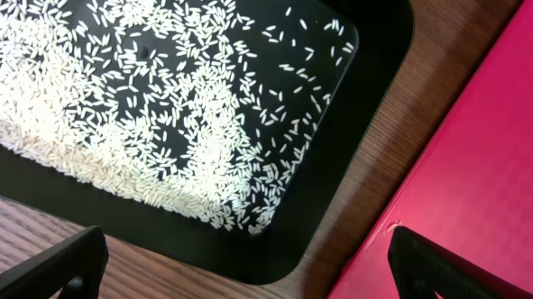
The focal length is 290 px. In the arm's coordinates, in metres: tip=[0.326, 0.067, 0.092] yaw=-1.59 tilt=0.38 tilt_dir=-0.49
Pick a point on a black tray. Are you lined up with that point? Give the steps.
Black tray: at (251, 258)
Where the gripper would land: (221, 170)
Error right in the image ~ 0.017 m
Error up in the image ~ -0.055 m
Image right, in the arm's axes = (cos(yaw), sin(yaw)) = (cos(-1.59), sin(-1.59)) = (-0.019, -1.000)
Image up, in the arm's axes = (-sin(yaw), cos(yaw)) = (1.000, -0.019)
Move = error right * image right + error up * image up = 0.017 * (-0.019, -1.000) + (-0.055) * (1.000, -0.019) = (-0.055, -0.016) m
Target = tip + move = (0.326, 0.067) + (-0.055, -0.016) = (0.271, 0.051) m
Length of the move = sqrt((-0.055)**2 + (-0.016)**2) = 0.057 m
Lined up (within 0.02 m)? 0.057 >= 0.02, so no
